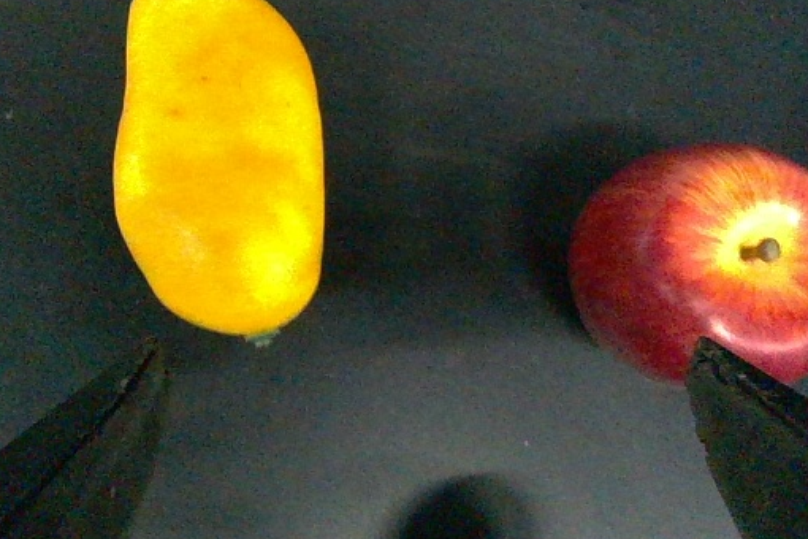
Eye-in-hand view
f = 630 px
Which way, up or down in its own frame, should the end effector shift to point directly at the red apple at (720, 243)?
Down.
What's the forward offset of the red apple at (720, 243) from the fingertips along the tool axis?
7.0 cm.
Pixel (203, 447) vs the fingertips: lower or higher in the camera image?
Lower.
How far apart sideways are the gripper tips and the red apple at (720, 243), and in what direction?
9.0 cm right.
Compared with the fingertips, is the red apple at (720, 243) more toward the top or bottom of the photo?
Top.
